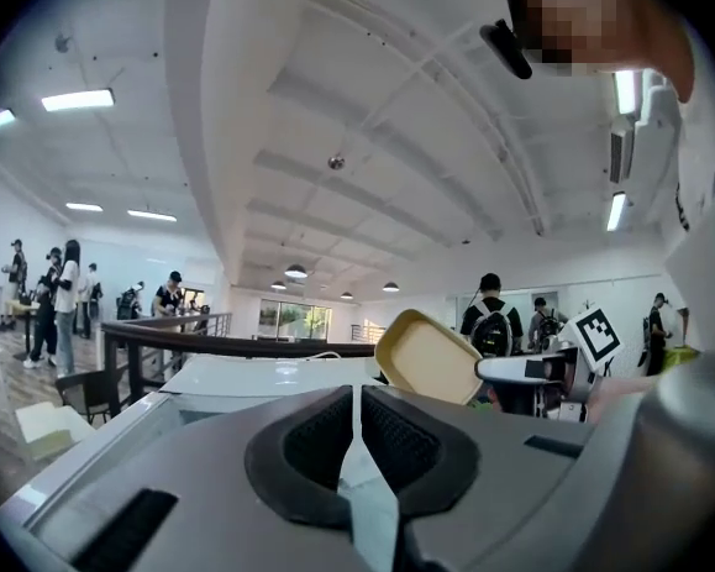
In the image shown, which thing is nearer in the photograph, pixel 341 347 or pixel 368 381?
pixel 368 381

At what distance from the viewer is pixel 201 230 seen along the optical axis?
4.204 metres

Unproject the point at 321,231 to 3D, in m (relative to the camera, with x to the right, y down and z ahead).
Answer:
(-0.979, -1.498, 4.977)

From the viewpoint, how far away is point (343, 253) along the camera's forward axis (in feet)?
21.438

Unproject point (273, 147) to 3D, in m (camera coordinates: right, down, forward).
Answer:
(-1.398, -2.339, 2.590)

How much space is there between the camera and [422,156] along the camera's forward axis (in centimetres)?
256.8

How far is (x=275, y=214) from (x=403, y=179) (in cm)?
304.5

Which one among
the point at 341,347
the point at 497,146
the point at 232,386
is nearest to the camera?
the point at 232,386

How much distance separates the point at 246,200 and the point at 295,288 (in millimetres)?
3333

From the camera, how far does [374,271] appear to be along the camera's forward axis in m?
7.380

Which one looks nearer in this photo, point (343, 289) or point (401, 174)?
point (401, 174)

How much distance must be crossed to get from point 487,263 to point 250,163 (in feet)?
20.022

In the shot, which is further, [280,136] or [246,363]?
[280,136]

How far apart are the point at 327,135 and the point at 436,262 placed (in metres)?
4.921

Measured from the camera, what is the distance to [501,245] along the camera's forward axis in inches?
172.24

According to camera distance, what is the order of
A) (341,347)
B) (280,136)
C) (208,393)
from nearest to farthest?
1. (208,393)
2. (341,347)
3. (280,136)

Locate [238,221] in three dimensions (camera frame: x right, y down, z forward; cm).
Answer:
(-307.1, -169.7, 426.4)

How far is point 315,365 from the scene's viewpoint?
0.533 m

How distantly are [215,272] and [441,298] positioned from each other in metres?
6.863

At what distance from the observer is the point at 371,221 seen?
15.754 feet

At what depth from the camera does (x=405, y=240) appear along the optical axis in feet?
18.613

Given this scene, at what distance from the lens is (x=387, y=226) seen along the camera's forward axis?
16.376 ft

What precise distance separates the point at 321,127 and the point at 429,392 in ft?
10.633
